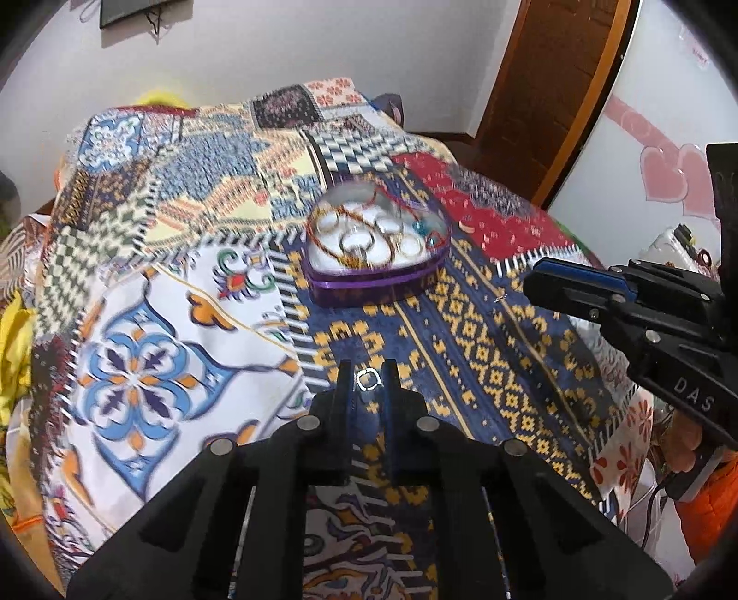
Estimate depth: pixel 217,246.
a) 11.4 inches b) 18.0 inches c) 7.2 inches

c)

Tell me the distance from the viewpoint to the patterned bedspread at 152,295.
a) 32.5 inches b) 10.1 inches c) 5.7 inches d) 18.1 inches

c)

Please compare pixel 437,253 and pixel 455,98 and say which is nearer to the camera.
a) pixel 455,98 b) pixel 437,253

b)

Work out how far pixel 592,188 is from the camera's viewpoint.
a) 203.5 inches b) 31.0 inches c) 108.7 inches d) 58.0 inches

b)

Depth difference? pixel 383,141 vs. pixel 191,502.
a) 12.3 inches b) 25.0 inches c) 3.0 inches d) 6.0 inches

a)

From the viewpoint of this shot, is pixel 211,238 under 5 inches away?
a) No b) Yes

a)

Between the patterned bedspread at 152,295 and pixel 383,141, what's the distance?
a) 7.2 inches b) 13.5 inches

b)

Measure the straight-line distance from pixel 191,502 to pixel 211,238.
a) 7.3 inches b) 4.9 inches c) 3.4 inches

a)

